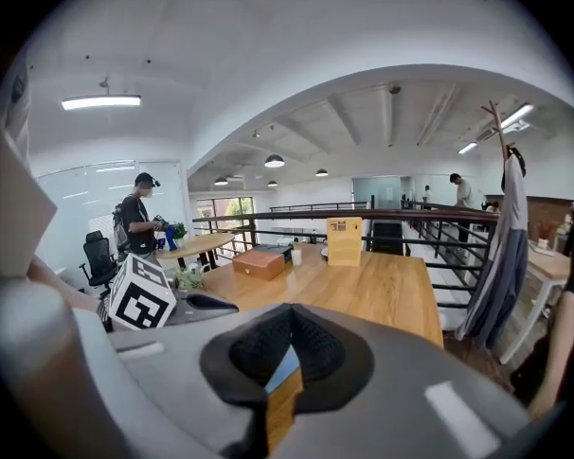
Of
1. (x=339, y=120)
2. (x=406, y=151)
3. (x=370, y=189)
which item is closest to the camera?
(x=339, y=120)

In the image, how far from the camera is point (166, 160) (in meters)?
2.432

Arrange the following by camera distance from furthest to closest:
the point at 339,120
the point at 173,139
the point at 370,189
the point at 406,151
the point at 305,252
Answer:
the point at 370,189 > the point at 406,151 > the point at 339,120 > the point at 173,139 > the point at 305,252

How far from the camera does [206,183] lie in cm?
540.7

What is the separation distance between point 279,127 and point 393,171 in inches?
184.03

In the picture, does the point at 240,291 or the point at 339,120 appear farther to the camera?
the point at 339,120

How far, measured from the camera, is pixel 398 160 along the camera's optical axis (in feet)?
14.774

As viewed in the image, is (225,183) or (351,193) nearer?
(225,183)

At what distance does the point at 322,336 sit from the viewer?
69mm

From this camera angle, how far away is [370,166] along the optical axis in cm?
513.7

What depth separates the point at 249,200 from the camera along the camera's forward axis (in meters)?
7.128

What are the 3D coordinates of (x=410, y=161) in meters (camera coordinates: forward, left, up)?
(4.239, -4.873, 2.753)

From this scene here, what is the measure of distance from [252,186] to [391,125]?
6.193 m

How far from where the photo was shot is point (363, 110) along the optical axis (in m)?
3.129

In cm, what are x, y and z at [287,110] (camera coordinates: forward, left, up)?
(134.8, 0.4, 135.6)

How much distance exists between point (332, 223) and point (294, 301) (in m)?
0.387

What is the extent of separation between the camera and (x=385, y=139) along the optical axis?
416.7 cm

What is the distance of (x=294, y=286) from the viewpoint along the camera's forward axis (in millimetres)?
557

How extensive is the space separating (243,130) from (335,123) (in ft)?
11.904

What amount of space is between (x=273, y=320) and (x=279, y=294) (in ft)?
1.524

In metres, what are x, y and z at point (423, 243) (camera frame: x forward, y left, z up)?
(0.821, -1.040, -0.103)

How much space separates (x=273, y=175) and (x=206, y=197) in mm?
3426

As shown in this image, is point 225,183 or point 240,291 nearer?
point 240,291
